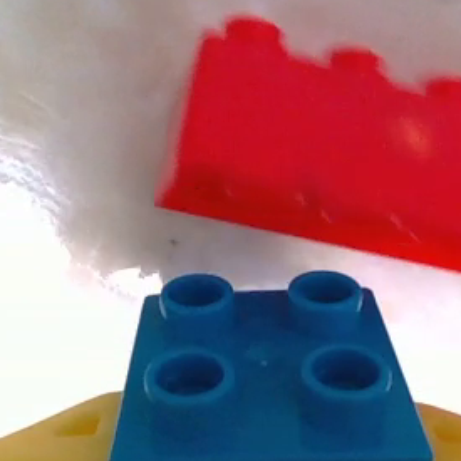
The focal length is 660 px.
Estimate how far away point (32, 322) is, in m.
0.125
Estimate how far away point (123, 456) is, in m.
0.063
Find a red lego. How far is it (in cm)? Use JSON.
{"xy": [384, 165], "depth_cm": 9.2}
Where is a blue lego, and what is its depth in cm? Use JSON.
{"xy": [270, 460], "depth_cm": 6.3}
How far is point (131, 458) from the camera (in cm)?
6.2
